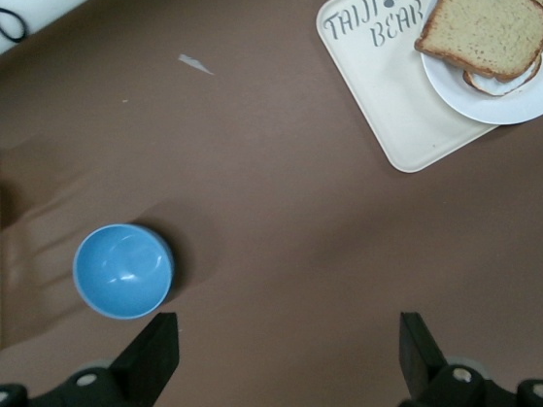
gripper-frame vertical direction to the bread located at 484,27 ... Up
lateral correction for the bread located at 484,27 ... Right
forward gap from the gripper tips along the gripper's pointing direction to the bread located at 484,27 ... 320 mm
